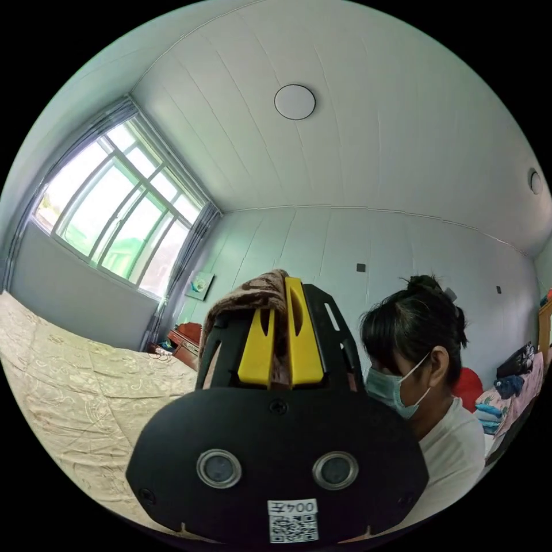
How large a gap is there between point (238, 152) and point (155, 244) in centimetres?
218.5

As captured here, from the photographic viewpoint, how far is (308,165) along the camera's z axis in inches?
80.56

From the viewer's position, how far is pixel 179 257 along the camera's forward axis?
277.0 cm

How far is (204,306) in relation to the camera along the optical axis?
98.69 inches

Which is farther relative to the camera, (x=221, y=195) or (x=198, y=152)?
(x=221, y=195)

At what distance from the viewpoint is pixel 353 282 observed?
6.373ft

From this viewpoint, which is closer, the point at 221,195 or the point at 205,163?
the point at 205,163

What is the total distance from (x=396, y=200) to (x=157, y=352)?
4289mm

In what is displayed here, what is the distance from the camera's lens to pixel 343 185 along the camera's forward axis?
216.9 centimetres

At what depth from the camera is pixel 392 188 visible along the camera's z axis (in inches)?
73.27

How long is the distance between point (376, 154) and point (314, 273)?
188.7cm

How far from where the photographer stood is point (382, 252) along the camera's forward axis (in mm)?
1985

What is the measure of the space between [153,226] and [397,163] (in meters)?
4.041

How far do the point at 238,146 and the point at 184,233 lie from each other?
6.638 feet

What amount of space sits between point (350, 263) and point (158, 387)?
8.598 feet

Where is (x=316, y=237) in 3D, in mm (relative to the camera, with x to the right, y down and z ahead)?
(586, -688, 2445)

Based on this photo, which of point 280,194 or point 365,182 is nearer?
point 365,182

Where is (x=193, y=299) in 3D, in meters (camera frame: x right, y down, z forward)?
(-1.541, 0.337, 2.663)

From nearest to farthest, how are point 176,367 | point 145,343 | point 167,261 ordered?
point 176,367, point 145,343, point 167,261

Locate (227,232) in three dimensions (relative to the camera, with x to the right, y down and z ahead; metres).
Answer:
(-1.077, -1.031, 3.215)

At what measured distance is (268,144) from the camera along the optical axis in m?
1.853

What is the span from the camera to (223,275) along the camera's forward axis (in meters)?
2.677

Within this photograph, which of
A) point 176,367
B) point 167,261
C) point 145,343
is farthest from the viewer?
point 167,261
